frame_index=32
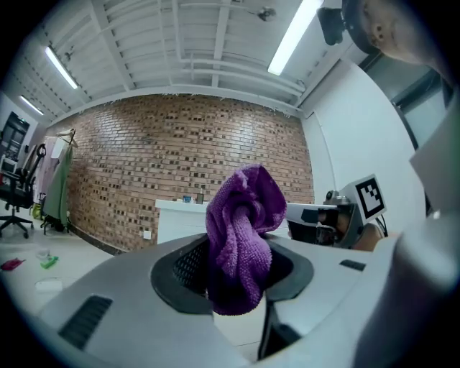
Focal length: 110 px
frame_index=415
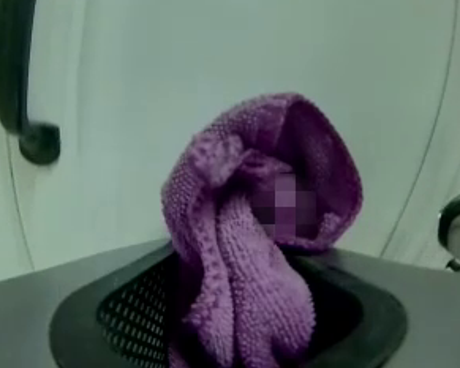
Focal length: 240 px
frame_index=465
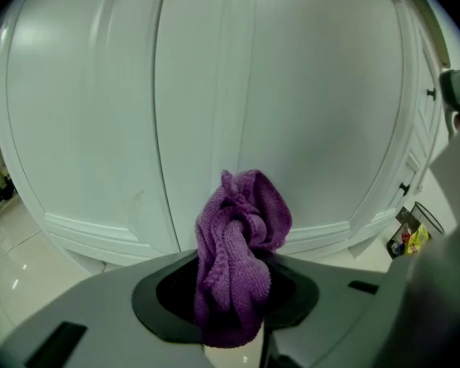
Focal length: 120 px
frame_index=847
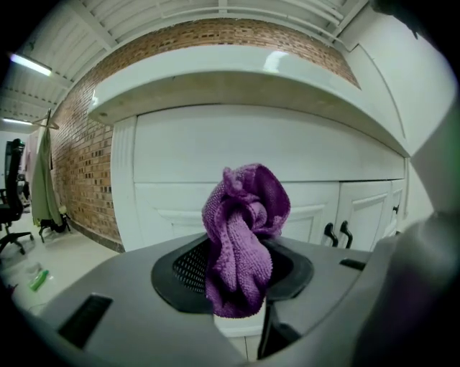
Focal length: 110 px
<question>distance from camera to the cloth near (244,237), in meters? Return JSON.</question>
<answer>{"value_m": 0.07}</answer>
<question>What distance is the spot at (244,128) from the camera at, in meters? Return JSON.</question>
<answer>{"value_m": 0.11}</answer>
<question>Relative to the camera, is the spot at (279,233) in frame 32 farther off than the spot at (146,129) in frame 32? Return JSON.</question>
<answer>{"value": false}</answer>
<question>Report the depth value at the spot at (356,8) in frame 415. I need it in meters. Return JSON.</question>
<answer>{"value_m": 0.09}</answer>
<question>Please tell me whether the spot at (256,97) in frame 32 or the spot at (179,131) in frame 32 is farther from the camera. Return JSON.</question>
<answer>{"value": "spot at (256,97) in frame 32"}</answer>
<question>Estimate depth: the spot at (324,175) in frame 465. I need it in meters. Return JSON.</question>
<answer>{"value_m": 0.10}</answer>
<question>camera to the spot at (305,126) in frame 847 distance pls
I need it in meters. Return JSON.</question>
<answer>{"value_m": 0.11}</answer>
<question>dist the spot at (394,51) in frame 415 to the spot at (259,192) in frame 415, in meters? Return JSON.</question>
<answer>{"value_m": 0.11}</answer>
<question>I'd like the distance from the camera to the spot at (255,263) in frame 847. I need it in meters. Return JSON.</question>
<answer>{"value_m": 0.06}</answer>
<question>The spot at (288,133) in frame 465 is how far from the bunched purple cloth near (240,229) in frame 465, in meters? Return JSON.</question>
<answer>{"value_m": 0.07}</answer>
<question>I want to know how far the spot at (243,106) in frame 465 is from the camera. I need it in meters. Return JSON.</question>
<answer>{"value_m": 0.06}</answer>
